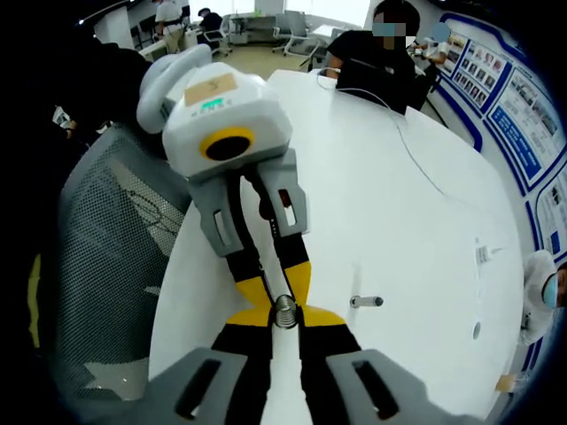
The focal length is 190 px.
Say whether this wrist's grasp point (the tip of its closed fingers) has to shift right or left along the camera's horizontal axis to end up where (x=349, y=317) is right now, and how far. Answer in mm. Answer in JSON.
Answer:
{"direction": "right", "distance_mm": 75}

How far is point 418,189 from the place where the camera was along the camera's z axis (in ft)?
0.981

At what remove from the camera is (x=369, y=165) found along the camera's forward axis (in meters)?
0.309

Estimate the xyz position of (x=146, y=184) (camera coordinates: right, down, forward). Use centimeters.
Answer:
(-19.0, -4.7, 19.8)

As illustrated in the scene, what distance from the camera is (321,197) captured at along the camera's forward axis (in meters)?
0.271

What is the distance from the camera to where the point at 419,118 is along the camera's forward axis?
1.440 ft

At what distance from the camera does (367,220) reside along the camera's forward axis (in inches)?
10.25

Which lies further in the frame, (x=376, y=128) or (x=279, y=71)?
(x=279, y=71)

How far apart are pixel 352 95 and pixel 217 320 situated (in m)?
0.603

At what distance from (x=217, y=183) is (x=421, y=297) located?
1.012 ft

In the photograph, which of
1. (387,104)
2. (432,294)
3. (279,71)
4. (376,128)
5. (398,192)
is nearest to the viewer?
(432,294)

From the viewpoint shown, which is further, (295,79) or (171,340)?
(295,79)

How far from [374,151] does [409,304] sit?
284 millimetres

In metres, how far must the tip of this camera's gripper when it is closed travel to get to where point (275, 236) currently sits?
0.051

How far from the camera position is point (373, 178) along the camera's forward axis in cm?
29.6

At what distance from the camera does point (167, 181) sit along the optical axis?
0.705ft

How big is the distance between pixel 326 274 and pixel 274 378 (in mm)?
151

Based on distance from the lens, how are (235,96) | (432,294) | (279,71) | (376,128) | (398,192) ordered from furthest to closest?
(279,71)
(376,128)
(398,192)
(432,294)
(235,96)

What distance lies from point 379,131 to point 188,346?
0.534 m

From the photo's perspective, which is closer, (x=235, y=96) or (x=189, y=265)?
(x=235, y=96)

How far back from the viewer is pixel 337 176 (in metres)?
0.290

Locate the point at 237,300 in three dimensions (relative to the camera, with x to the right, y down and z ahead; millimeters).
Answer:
(-58, 98, 203)

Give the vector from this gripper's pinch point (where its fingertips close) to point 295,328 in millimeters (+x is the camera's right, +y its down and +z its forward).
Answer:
(6, 67, 69)

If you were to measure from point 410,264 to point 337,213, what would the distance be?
142mm

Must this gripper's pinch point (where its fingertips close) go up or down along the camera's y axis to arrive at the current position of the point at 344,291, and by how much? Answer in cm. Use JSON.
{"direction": "down", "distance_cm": 3.0}

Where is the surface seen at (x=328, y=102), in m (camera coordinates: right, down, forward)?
(0.103, -0.292, 0.393)

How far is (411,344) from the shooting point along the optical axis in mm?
183
